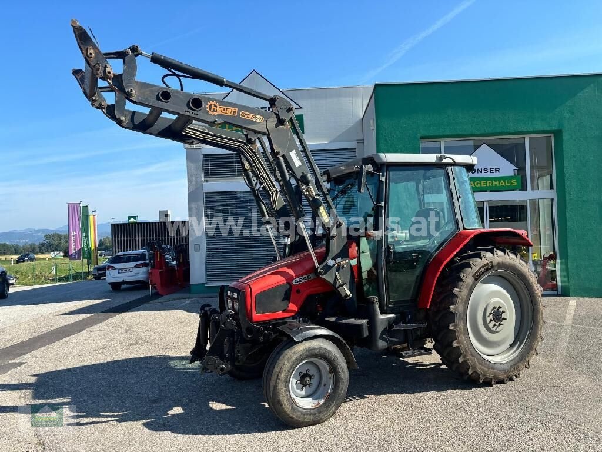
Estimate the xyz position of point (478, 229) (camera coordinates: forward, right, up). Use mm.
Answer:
(5555, 2143, -39)

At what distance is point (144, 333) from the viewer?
8.90 metres

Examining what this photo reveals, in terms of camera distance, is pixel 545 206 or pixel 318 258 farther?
pixel 545 206

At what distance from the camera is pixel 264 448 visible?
3854mm

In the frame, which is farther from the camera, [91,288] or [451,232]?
[91,288]

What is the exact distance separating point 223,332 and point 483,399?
2752 mm

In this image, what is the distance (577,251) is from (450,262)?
292 inches

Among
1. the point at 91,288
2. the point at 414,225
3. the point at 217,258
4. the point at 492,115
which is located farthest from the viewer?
the point at 91,288

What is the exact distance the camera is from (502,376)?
16.6 ft

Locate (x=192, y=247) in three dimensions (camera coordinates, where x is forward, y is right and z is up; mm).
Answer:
(14430, -3395, -672)

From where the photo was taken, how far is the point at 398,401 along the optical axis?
479 cm

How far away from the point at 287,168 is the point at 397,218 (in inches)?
51.7

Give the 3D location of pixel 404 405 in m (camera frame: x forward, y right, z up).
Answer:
(4.67, 1.05, -1.82)

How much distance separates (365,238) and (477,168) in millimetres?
7504

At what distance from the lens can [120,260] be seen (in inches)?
674

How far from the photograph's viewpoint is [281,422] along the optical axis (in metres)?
4.34

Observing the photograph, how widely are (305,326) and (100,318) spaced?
26.8 feet

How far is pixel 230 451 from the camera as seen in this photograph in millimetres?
3814

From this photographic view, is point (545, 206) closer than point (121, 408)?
No

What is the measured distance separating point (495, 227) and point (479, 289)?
6822 millimetres

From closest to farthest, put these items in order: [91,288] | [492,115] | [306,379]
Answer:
[306,379] → [492,115] → [91,288]

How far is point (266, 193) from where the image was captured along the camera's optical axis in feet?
18.5

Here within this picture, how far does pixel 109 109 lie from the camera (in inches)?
170
